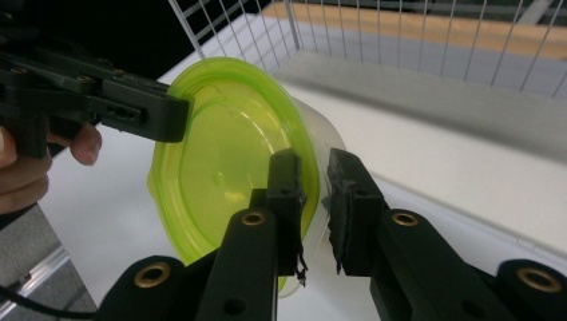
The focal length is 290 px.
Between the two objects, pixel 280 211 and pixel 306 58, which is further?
pixel 306 58

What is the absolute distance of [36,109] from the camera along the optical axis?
127mm

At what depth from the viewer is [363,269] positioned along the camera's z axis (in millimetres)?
79

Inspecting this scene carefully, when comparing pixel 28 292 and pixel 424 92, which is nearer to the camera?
pixel 424 92

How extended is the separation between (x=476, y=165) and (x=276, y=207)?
252 millimetres

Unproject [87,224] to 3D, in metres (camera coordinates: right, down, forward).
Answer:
(-0.243, 0.079, 0.359)

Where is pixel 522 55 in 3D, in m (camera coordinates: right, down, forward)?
(0.278, -0.122, 0.335)

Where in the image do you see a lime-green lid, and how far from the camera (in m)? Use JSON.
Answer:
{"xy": [219, 166], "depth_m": 0.145}

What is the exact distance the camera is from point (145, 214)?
343 mm

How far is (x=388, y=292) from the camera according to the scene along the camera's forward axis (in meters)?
0.069

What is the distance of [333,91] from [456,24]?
0.691 ft

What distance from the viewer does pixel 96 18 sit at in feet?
1.908

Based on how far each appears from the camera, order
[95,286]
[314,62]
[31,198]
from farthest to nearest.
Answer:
1. [314,62]
2. [95,286]
3. [31,198]

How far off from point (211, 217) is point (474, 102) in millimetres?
289

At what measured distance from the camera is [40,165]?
181mm

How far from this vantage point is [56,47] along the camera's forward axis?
0.171 meters

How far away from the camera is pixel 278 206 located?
0.074m

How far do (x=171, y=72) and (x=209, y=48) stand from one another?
0.086 metres
